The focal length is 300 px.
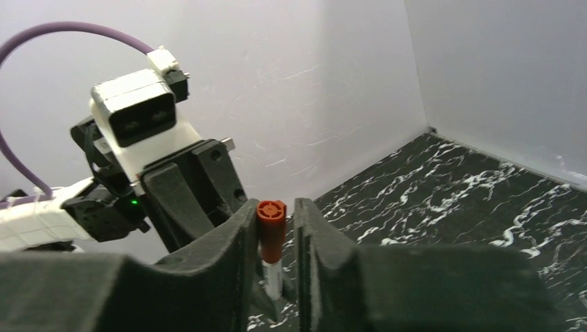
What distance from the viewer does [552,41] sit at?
0.52 metres

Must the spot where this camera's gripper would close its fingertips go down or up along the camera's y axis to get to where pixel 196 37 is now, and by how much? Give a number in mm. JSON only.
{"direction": "up", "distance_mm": 293}

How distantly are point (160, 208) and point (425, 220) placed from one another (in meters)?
0.58

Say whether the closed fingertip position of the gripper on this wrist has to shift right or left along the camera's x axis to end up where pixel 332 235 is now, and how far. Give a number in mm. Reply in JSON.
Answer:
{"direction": "right", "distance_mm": 20}

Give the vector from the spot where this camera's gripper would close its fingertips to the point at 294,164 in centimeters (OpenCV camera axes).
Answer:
(1.0, -3.0, 66.7)

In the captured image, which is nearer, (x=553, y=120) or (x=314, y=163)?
(x=553, y=120)

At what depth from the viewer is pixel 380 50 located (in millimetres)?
778

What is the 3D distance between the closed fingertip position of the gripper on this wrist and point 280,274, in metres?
0.05

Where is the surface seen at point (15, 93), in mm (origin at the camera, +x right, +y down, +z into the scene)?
(-530, -144, 566)

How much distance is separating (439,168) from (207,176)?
688 millimetres

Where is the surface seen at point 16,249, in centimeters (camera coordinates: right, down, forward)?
(-34.8, 10.1, 37.3)

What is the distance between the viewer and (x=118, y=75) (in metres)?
0.61

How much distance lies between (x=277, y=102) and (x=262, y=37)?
149mm

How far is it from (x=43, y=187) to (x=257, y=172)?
48.2cm

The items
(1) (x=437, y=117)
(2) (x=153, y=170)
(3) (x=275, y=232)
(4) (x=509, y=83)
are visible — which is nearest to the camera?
(3) (x=275, y=232)

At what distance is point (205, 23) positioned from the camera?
62.0cm

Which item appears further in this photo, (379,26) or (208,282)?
(379,26)

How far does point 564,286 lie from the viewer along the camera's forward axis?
0.44m

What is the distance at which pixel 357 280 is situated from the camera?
0.130ft

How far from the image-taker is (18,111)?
57.8 cm

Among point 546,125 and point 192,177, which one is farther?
point 546,125

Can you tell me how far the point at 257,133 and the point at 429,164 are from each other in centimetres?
45.0

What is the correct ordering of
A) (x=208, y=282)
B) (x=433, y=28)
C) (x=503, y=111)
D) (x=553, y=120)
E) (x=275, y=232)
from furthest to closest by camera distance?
1. (x=433, y=28)
2. (x=503, y=111)
3. (x=553, y=120)
4. (x=275, y=232)
5. (x=208, y=282)

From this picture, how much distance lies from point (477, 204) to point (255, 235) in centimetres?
62.9

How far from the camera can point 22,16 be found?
526 millimetres

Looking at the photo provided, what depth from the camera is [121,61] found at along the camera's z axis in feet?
1.98

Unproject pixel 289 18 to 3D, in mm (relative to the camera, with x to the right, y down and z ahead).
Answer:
(-11, -339, 671)
